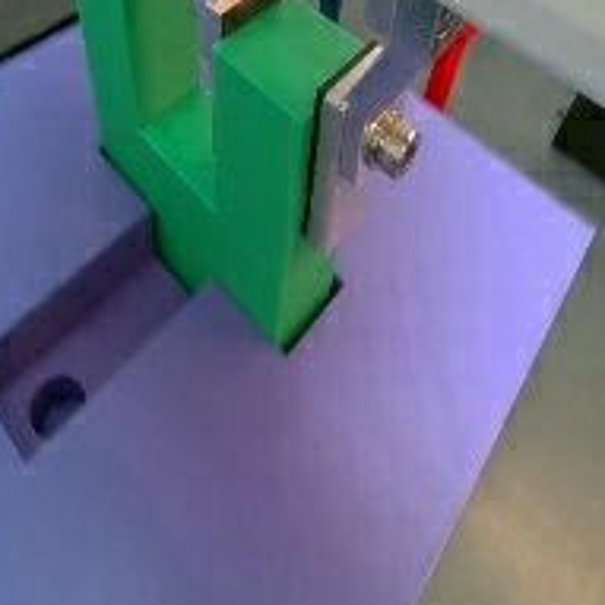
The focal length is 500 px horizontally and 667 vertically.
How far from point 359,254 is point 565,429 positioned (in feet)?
0.393

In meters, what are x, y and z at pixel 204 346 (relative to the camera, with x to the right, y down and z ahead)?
(-0.033, 0.011, 0.163)

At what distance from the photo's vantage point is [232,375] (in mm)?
160

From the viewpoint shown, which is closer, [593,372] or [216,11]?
[216,11]

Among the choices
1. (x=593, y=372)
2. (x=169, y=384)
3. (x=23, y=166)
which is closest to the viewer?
(x=169, y=384)

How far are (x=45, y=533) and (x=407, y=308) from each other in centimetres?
12.8

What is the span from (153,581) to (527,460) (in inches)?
6.56

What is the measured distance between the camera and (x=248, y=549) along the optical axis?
0.448 feet

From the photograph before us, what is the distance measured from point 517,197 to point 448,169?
0.100 feet

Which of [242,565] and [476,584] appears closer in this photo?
[242,565]

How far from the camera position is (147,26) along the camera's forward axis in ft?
0.502

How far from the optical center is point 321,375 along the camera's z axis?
166 mm

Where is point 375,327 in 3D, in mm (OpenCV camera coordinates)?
(25, 6, 178)

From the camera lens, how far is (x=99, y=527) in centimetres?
13.1

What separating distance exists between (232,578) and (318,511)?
28 millimetres

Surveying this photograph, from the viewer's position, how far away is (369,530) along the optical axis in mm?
145

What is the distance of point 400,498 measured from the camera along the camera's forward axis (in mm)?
151

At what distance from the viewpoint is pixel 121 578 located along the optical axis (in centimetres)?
12.7

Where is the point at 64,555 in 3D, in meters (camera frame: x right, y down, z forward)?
(-0.063, 0.050, 0.127)

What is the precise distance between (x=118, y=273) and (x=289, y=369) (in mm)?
74

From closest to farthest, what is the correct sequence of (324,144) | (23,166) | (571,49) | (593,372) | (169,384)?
1. (571,49)
2. (324,144)
3. (169,384)
4. (23,166)
5. (593,372)

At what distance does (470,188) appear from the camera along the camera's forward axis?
8.66 inches

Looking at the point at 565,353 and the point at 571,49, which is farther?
the point at 565,353
